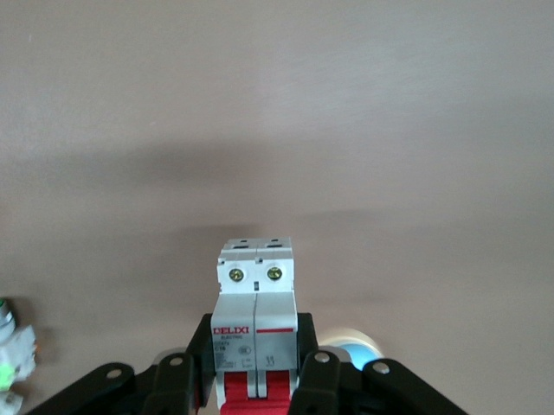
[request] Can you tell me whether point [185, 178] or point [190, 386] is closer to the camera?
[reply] point [190, 386]
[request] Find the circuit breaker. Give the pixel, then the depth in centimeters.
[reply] [256, 311], 14 centimetres
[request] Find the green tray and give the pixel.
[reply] green tray not found
